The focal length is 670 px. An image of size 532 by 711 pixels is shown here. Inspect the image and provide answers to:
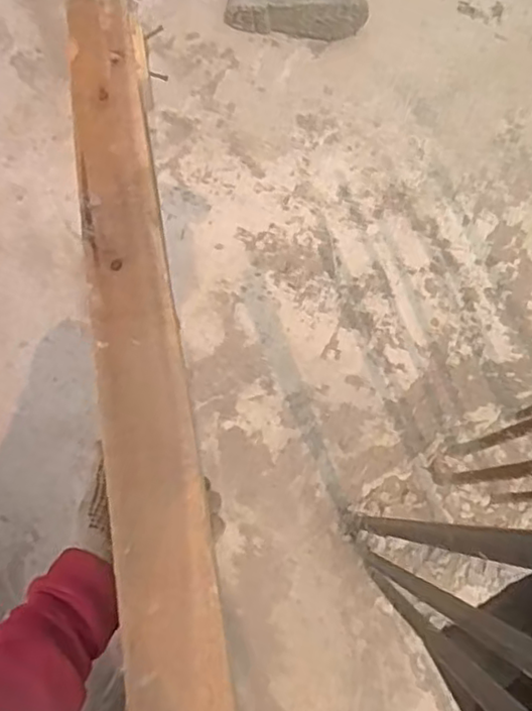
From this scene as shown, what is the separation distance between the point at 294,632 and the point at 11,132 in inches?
39.97

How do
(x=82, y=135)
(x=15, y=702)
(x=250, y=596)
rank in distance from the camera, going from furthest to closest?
1. (x=250, y=596)
2. (x=82, y=135)
3. (x=15, y=702)

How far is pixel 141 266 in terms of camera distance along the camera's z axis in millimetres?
571

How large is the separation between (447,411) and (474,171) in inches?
18.34

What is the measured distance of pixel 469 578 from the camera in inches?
41.05

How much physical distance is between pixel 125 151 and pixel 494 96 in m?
0.910

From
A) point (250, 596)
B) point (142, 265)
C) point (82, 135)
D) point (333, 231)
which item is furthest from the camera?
point (333, 231)

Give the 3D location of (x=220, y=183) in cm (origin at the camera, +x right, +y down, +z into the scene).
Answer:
(-8.2, -31.9, 122.6)

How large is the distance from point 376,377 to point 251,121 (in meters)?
0.543

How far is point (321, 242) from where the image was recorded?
1.192 m

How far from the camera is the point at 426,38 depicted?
1303 millimetres

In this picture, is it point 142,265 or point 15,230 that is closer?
point 142,265

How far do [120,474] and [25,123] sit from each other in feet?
3.332

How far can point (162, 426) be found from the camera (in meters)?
0.503

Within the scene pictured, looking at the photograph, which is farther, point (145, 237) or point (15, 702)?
point (145, 237)

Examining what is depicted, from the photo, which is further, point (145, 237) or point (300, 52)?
point (300, 52)

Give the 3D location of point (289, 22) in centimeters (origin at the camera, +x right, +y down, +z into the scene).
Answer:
(4.7, -64.3, 126.1)

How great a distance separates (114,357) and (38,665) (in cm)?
21.4

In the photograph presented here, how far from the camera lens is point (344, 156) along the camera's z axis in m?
1.229

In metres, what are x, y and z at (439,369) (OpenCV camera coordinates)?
(0.301, 0.023, 1.127)

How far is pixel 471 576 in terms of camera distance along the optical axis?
1044 mm

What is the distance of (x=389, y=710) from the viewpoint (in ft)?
3.326

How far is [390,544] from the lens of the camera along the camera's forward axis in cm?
104.0
